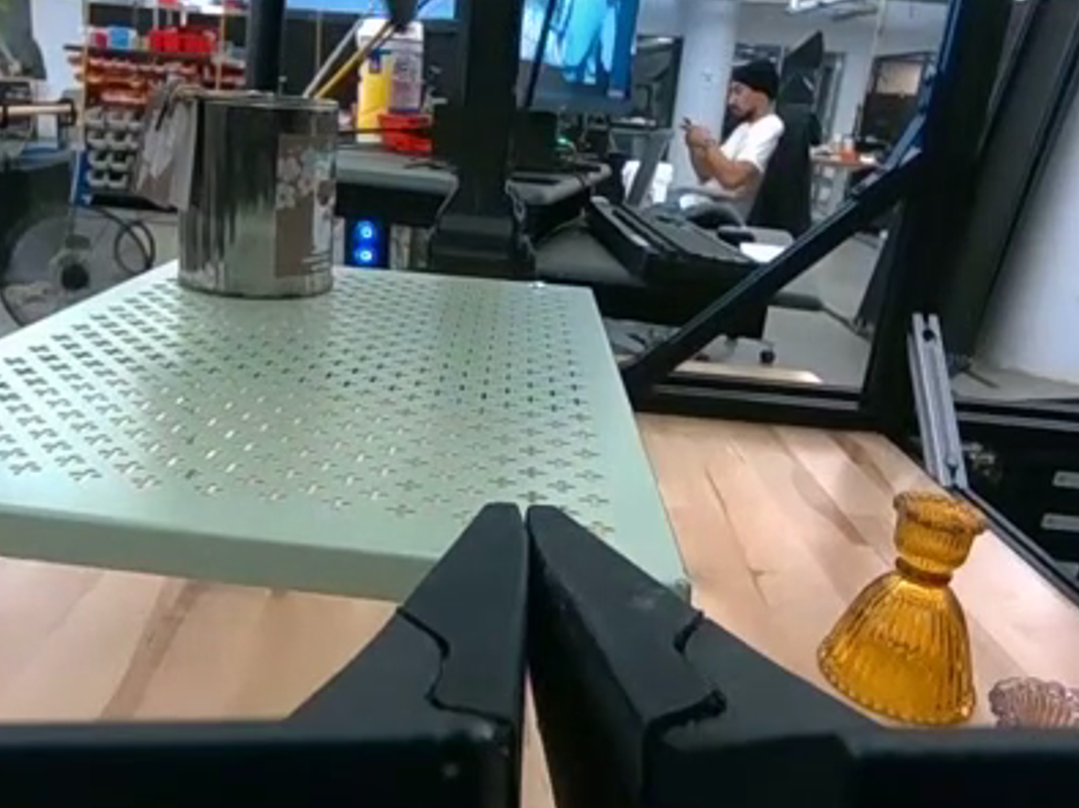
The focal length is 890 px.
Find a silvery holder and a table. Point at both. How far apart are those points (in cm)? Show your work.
Silvery holder: at (255, 192), depth ≈ 36.1 cm
Table: at (222, 408), depth ≈ 24.8 cm
Gap in the image plane ≈ 8.7 cm
Depth gap = 36.1 - 24.8 = 11.3 cm
Straight-line distance = sqrt(gap in the image plane^2 + depth gap^2) = sqrt(8.7^2 + 11.3^2) = 14.3 cm
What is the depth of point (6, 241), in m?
3.34
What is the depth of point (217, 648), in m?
0.44
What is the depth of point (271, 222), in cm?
36.6
